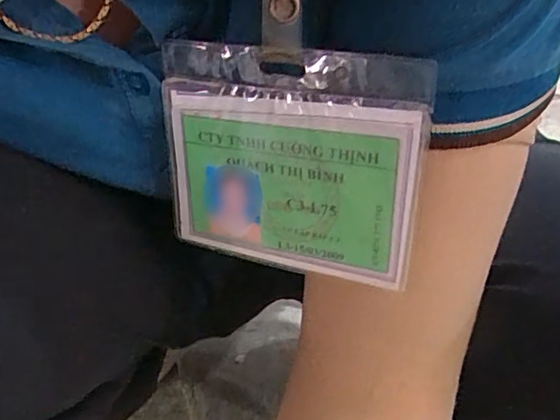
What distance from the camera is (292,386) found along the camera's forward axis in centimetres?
24.5

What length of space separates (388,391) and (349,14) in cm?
14.2

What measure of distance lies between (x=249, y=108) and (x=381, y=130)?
0.048m

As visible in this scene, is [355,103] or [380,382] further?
[380,382]

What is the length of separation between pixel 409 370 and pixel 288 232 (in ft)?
0.235

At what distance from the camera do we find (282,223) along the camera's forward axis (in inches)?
7.97

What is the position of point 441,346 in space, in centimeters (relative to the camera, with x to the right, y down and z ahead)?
(6.4, 5.4, 21.0)

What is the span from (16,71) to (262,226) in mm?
110

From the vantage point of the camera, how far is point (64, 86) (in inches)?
8.16

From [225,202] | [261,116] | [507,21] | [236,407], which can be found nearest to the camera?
[507,21]

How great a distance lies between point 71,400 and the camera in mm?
221

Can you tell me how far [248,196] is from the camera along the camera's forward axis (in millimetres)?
204

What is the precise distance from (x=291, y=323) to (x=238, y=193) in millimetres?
464

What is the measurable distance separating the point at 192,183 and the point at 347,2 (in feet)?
0.295

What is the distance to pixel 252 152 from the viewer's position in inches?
7.73

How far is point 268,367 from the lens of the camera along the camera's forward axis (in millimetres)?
575

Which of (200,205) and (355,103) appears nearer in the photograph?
(355,103)

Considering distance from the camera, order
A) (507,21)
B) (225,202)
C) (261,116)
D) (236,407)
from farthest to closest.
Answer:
(236,407), (225,202), (261,116), (507,21)

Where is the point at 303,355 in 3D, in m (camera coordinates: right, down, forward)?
(0.011, 0.066, 0.243)

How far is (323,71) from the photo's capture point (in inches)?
6.87

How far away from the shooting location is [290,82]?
7.12 inches

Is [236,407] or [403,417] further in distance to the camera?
[236,407]

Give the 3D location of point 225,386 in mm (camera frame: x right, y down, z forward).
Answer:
(-56, 183, 553)
